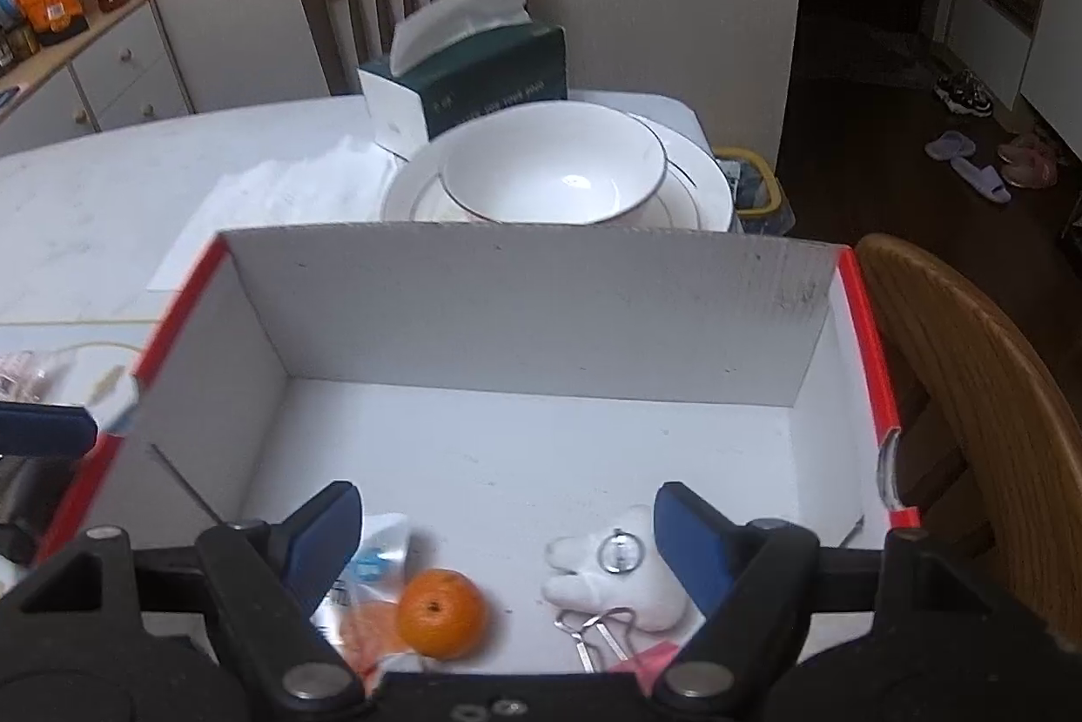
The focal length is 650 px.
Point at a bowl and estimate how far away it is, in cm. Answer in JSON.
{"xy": [541, 162], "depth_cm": 35.2}
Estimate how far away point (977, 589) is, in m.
0.065
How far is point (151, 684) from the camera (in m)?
0.049
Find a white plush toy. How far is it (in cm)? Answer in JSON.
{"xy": [614, 567], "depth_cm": 24.0}
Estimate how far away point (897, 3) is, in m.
2.185
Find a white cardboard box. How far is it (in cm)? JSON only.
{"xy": [503, 386], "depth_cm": 32.8}
